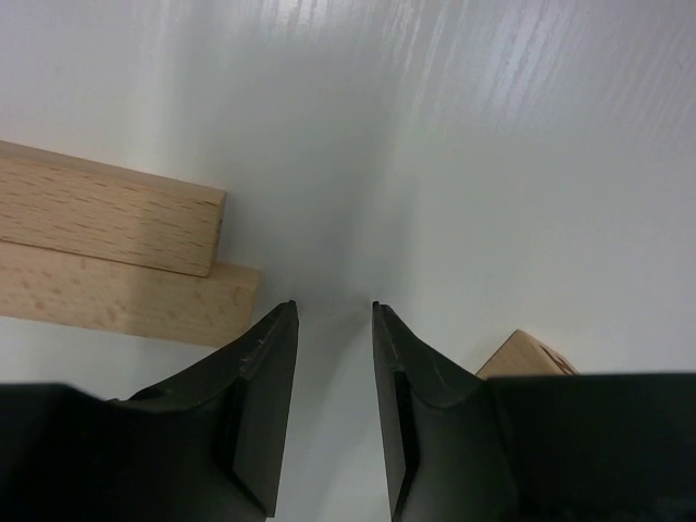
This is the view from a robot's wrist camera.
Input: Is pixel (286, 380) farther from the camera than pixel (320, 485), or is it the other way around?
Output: pixel (320, 485)
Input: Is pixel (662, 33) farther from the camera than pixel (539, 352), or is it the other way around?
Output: pixel (539, 352)
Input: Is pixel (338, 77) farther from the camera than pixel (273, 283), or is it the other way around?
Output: pixel (273, 283)
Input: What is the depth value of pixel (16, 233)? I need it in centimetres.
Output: 11.8
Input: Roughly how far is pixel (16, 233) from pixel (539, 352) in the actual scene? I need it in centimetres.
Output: 17.5
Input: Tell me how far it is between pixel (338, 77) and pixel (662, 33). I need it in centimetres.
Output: 10.0
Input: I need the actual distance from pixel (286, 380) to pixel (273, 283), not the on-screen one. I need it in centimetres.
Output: 3.5
